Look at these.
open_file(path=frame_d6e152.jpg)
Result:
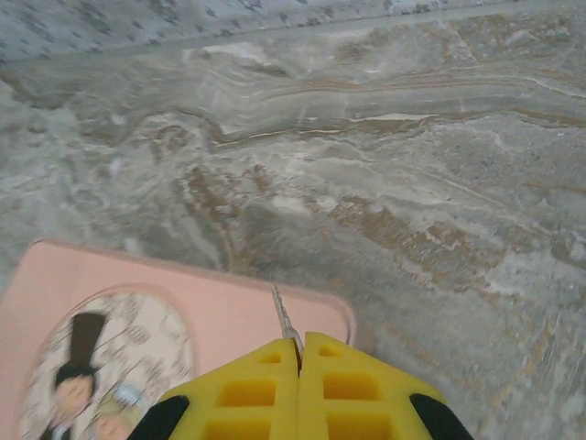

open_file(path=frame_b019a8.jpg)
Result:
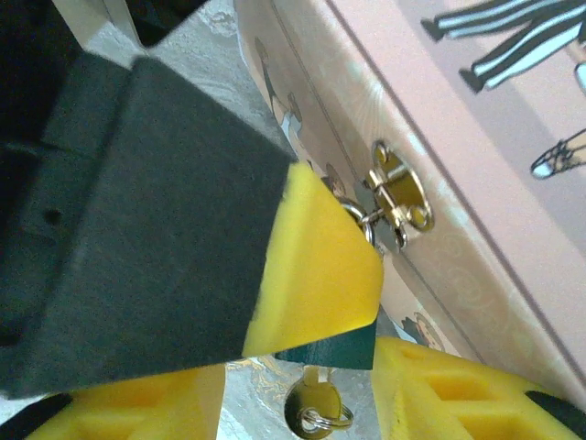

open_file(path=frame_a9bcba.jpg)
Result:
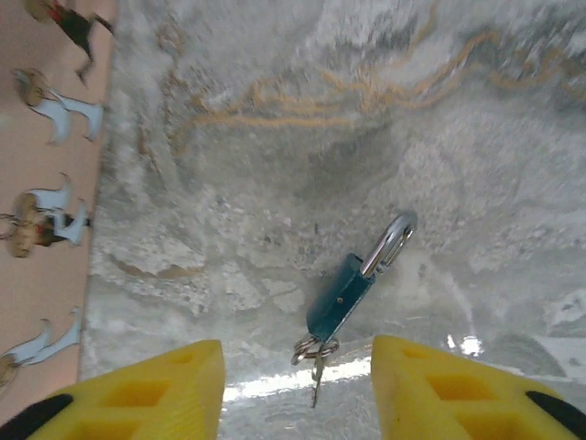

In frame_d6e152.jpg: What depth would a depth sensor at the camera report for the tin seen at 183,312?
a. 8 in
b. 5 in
a

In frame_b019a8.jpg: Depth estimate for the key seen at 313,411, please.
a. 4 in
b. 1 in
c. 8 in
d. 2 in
a

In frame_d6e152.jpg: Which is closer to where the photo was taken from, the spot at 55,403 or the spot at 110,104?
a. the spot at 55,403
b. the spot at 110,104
a

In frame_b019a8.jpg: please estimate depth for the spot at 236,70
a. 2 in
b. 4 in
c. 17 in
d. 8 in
d

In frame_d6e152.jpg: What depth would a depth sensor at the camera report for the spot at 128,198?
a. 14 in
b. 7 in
a

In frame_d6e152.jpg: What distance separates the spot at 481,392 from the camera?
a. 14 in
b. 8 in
b

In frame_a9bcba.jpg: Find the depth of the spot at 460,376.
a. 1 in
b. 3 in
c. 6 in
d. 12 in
b

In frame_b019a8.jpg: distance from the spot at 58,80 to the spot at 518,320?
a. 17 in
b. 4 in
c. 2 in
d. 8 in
b

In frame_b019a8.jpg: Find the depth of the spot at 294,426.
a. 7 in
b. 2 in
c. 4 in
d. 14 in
c

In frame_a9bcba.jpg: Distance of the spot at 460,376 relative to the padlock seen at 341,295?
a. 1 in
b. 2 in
b

